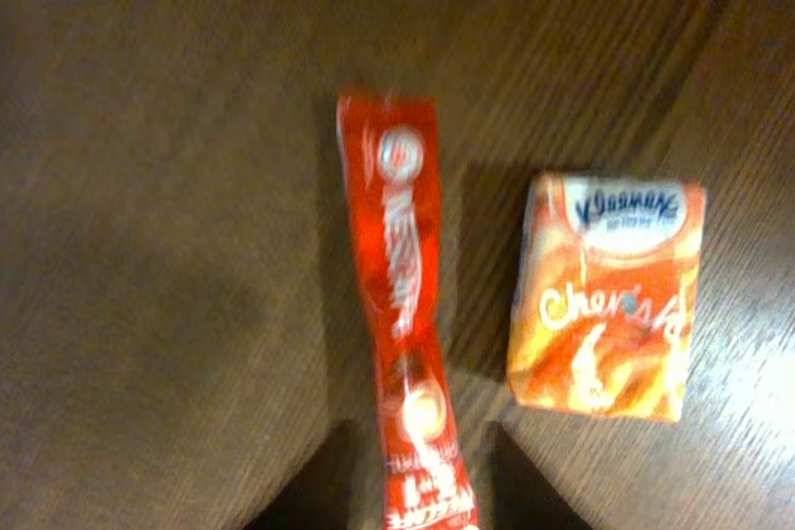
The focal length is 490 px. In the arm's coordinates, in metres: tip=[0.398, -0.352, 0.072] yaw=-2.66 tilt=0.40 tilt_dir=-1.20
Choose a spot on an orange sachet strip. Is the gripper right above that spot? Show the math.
Orange sachet strip: pixel (387, 124)
Going straight down, the gripper lands at: (410, 378)
Error right in the image ~ -0.008 m
Error up in the image ~ 0.078 m
Image right, in the arm's axes = (cos(yaw), sin(yaw)) = (cos(-2.66), sin(-2.66)) = (-0.886, -0.463)
Image up, in the arm's axes = (-sin(yaw), cos(yaw)) = (0.463, -0.886)
Move = error right * image right + error up * image up = -0.008 * (-0.886, -0.463) + 0.078 * (0.463, -0.886) = (0.043, -0.065) m
Goal = tip + move = (0.398, -0.352) + (0.043, -0.065) = (0.441, -0.417) m
Distance to move = sqrt(0.043**2 + (-0.065)**2) = 0.078 m
Lined up (within 0.02 m)? 0.078 >= 0.02, so no
